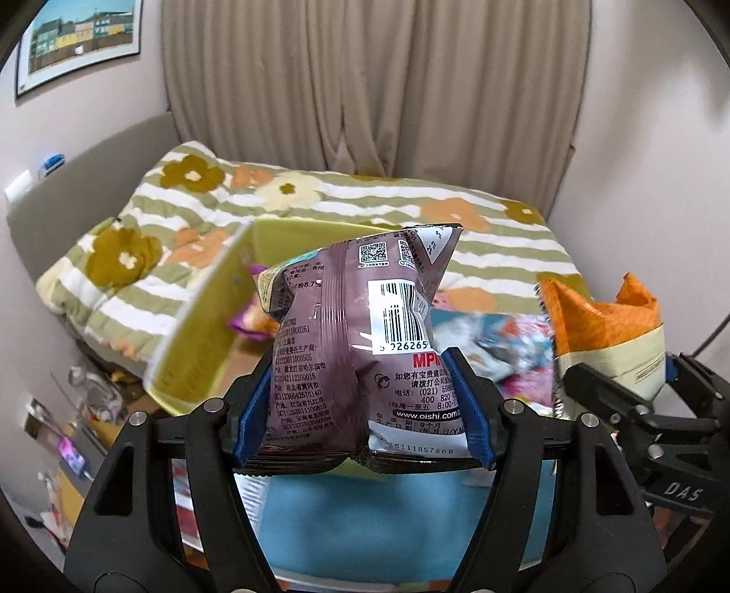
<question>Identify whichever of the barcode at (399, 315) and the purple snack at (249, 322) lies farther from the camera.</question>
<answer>The purple snack</answer>
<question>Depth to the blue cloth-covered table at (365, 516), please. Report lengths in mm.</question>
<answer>228 mm</answer>
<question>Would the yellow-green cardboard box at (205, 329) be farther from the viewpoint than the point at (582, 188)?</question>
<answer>Nope</answer>
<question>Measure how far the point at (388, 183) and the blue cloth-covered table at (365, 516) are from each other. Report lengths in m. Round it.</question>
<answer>1.19 m</answer>
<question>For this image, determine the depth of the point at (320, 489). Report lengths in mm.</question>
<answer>248 mm</answer>
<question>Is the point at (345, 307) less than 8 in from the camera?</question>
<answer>Yep</answer>
